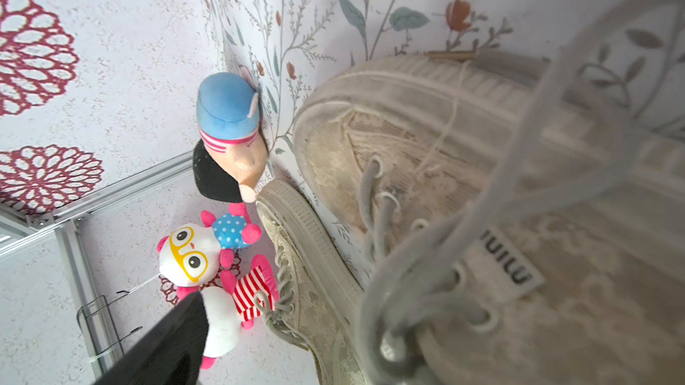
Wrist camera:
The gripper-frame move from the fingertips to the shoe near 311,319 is 1.5 cm to the left, 20.0 cm down and 13.4 cm forward.
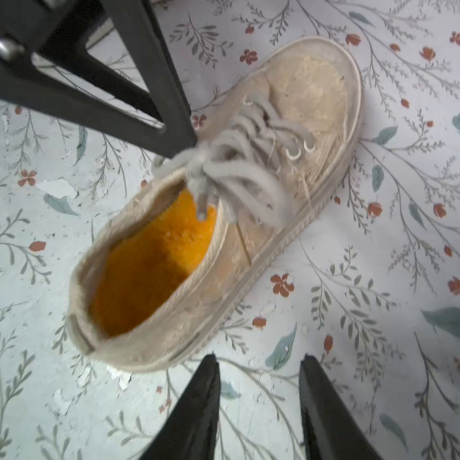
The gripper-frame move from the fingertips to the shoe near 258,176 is 0.1 cm to the left, 5.5 cm up and 4.8 cm forward.
